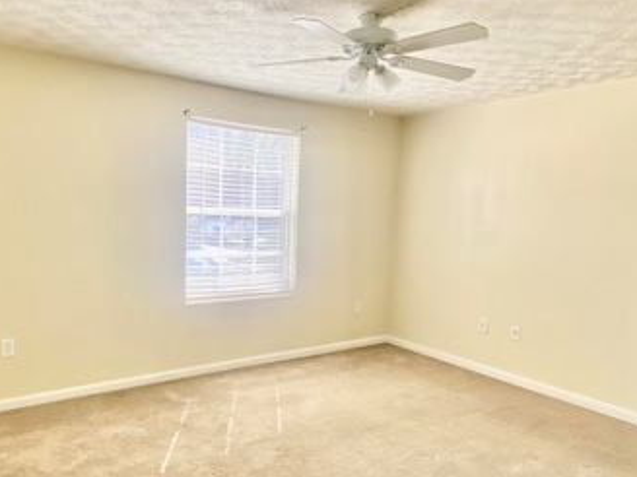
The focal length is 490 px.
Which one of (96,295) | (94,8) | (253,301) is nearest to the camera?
(94,8)

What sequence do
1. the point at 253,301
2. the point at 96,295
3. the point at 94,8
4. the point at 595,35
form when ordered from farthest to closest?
the point at 253,301 > the point at 96,295 > the point at 595,35 > the point at 94,8

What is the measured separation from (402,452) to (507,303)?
1.87m

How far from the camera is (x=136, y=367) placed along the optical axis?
350 cm

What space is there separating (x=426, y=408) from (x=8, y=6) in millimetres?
3406

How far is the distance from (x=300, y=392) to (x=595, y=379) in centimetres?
209

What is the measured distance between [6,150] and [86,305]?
1112 mm

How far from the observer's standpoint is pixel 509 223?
13.7ft

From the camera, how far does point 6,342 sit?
2942mm

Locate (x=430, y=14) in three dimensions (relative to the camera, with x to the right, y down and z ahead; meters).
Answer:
(0.51, -1.06, 2.46)

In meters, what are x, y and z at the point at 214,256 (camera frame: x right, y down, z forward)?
(-0.86, 0.16, 3.90)

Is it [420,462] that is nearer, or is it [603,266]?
[420,462]

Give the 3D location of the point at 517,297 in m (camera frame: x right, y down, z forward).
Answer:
(1.56, 0.49, 4.11)

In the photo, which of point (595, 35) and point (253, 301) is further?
point (253, 301)

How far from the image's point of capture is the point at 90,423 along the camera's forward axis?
9.30 ft

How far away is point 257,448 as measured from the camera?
2.70 metres

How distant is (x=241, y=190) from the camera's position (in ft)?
13.2

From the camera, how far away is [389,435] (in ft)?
9.81

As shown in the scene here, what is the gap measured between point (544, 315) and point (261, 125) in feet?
8.79

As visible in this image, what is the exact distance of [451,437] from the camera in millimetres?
3017

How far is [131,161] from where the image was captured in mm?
3377

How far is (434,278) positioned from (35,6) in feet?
12.2
